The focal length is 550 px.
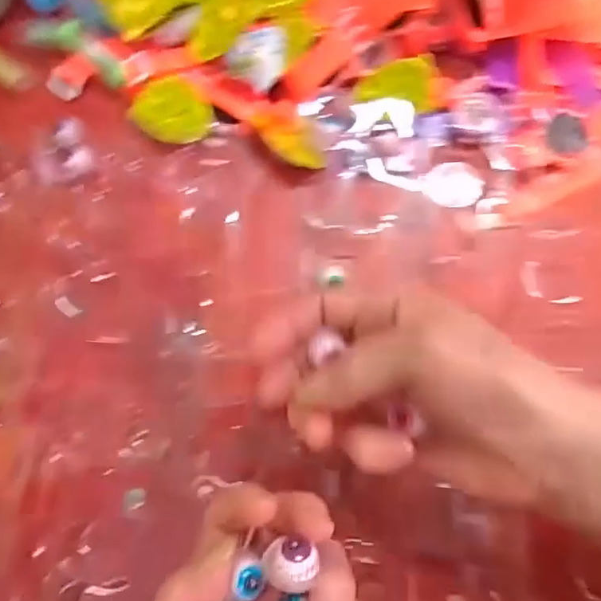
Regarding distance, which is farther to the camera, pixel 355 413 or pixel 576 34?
pixel 576 34

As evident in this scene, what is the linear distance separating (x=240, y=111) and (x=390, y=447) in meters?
0.23

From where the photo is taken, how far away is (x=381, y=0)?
330mm

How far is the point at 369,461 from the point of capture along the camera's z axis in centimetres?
23.1

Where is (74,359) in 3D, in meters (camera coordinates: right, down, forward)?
(-0.133, 0.034, 0.330)

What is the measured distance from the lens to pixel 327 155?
0.35 metres

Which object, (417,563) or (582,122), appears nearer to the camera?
(417,563)

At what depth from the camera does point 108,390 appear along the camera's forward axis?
1.071ft

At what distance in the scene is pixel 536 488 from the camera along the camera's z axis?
208 mm

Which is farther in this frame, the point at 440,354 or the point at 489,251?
the point at 489,251

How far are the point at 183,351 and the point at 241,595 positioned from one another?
0.452 feet

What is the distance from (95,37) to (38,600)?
338 mm

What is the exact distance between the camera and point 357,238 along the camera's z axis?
0.34m

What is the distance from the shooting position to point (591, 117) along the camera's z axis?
35.8 centimetres

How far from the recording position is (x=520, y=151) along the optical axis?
1.097 ft

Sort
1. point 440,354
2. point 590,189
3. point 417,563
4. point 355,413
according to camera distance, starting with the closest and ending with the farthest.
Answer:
point 440,354
point 355,413
point 417,563
point 590,189

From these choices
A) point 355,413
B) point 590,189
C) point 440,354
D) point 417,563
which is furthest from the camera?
point 590,189

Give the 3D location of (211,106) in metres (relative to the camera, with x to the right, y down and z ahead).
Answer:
(-0.058, -0.127, 0.352)

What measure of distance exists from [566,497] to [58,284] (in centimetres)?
28.6

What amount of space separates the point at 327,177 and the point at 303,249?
5.1 cm

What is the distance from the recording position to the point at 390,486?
1.065 ft

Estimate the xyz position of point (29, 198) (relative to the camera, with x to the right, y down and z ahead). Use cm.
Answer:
(-17.4, -6.7, 35.2)

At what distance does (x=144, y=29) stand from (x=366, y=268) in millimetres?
215
